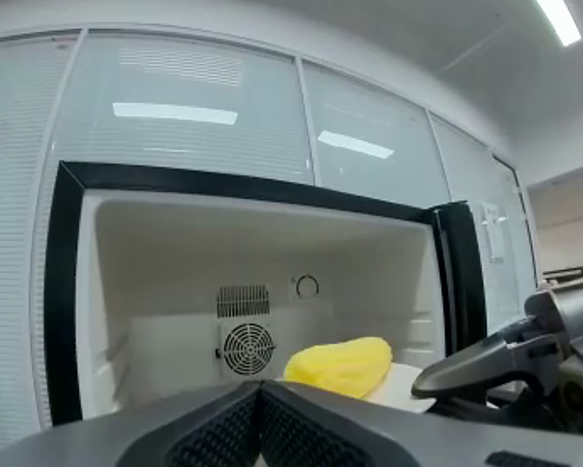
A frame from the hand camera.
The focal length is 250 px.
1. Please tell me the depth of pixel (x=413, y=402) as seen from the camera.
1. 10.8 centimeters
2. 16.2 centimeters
2
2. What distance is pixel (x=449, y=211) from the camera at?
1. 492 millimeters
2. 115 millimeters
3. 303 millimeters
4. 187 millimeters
3
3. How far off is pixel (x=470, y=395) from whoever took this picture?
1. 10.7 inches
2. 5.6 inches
2
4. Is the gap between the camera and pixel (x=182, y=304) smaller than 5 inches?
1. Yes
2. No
2
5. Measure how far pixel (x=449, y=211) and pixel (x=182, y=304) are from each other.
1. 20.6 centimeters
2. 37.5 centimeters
2
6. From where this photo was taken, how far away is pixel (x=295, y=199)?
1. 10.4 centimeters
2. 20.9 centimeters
2
